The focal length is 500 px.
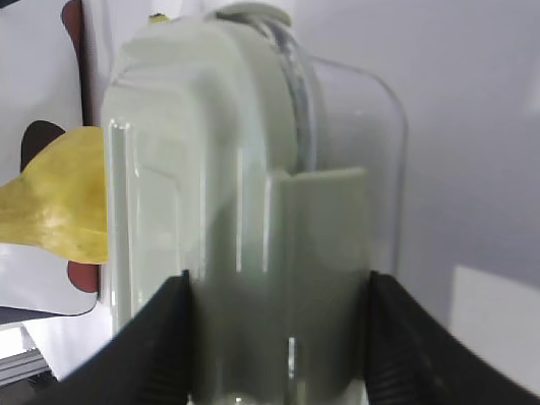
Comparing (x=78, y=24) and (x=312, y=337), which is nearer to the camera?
(x=312, y=337)

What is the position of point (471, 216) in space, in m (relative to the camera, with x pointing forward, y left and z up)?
(0.135, -0.055, -0.004)

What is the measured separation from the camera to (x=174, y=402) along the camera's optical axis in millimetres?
94

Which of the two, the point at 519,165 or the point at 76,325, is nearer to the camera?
the point at 519,165

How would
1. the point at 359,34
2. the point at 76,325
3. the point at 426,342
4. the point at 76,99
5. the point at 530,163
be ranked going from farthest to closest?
the point at 76,325, the point at 76,99, the point at 359,34, the point at 530,163, the point at 426,342

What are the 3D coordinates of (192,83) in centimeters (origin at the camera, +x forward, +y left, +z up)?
(10.2, 1.6, 2.4)

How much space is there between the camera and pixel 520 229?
0.12 metres

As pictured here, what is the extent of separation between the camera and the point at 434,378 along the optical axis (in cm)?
7.4

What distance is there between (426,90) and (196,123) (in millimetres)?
75

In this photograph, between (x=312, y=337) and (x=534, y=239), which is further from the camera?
(x=534, y=239)

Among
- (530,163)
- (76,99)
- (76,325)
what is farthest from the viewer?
(76,325)

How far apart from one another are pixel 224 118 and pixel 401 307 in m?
0.05

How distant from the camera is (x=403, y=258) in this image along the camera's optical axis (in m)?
0.16

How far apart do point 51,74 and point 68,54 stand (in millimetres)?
19

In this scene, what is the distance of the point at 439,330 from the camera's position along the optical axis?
8.9cm

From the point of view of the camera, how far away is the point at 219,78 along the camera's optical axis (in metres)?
0.10

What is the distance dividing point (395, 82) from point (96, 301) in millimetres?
316

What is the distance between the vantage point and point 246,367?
98 millimetres

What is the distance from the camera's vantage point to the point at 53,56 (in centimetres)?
33.0

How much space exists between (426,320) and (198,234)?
0.154 feet

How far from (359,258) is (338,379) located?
0.03 m

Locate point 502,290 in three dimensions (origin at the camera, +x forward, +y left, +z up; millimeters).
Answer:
(131, -61, -23)

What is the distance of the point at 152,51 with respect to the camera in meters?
0.12
